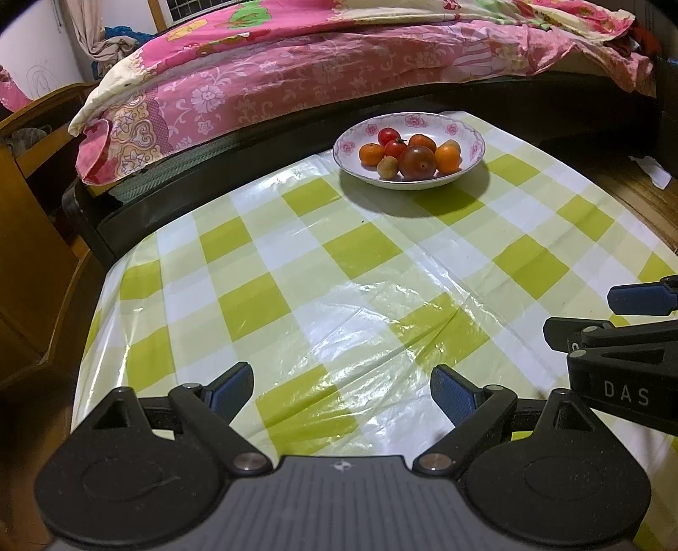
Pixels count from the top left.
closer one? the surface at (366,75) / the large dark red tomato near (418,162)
large dark red tomato near (418,162)

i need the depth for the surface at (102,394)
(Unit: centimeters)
21.4

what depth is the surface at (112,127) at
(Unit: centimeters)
29.5

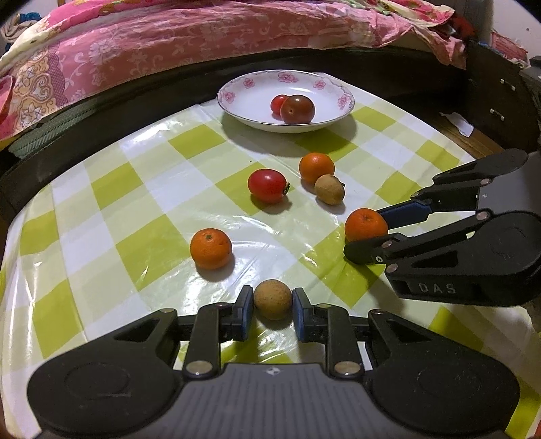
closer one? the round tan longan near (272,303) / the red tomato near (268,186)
round tan longan

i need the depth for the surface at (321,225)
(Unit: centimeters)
20.9

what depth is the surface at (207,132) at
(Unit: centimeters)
29.3

